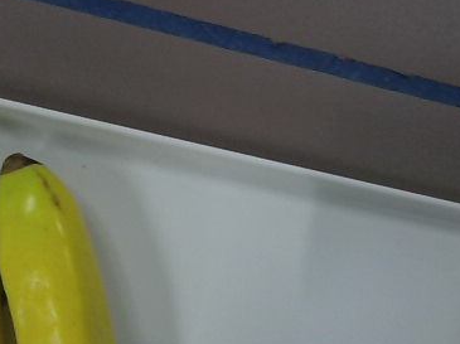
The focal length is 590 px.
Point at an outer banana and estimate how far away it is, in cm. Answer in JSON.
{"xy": [44, 255], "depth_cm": 21.5}
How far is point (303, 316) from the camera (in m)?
0.26
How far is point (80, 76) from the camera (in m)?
0.26
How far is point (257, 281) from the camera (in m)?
0.26
